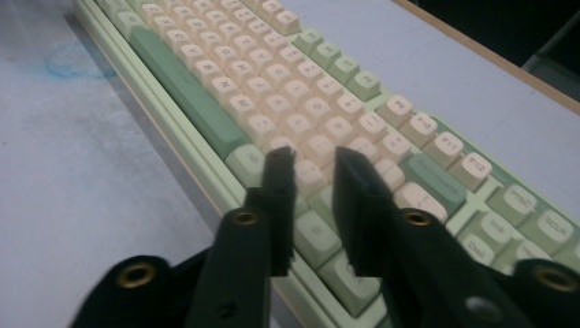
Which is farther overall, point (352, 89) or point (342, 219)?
point (352, 89)

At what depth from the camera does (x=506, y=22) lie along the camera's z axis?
1.349m

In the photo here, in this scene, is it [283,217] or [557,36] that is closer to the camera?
[283,217]

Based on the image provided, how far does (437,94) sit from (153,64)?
0.247 meters

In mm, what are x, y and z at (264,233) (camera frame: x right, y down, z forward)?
(-6, 15, 66)

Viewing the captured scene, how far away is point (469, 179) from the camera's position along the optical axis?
0.544 feet

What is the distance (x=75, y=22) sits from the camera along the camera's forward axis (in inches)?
9.17

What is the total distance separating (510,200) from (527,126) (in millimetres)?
177

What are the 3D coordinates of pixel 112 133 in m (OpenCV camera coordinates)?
(-0.104, -0.018, 0.174)

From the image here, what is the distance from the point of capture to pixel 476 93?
30.3cm

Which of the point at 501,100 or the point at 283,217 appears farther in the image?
the point at 501,100

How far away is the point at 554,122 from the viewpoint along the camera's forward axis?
0.982 ft

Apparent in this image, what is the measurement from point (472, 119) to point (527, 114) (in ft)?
0.260

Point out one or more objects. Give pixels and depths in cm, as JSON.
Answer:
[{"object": "keyboard", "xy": [308, 103], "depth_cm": 18.1}]

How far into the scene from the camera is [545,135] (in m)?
0.280

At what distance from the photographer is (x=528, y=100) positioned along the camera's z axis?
0.317m

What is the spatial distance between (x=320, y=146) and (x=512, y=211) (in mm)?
106

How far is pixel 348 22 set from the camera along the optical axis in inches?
13.50
